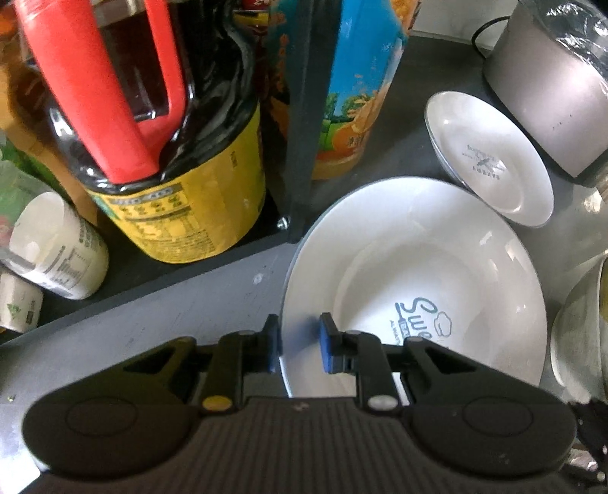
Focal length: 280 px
What depth does the camera see the point at (512,98) at? Tell me briefly.
=> Looks like 259 mm.
Is the point at (377,468) less than 15 mm away from where the picture was taken? (yes/no)
=> No
Which would the camera see as farther away: the point at (335,65) or the point at (379,359)? Tell me briefly.
=> the point at (335,65)
Figure out whether the point at (465,292) or the point at (301,148) is nearer the camera. Tell me briefly.
=> The point at (301,148), I think.
camera to the point at (160,227) distance pls
Tell me briefly.
=> Estimated at 109 mm.
